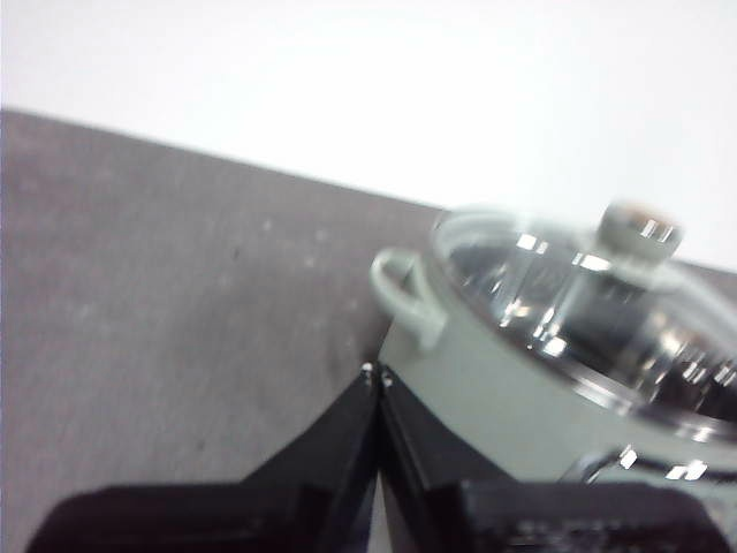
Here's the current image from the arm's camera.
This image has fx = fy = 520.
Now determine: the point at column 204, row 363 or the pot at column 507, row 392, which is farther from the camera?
The point at column 204, row 363.

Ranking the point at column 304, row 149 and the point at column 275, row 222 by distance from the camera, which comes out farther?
The point at column 304, row 149.

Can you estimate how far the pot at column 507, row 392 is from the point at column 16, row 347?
Around 12.3 inches.

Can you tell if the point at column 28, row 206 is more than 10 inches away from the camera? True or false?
True.

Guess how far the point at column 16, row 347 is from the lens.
Around 13.5 inches.

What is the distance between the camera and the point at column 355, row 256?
Around 23.8 inches.

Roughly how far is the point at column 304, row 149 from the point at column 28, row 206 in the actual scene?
Around 14.7 inches.

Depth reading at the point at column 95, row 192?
Around 21.8 inches.

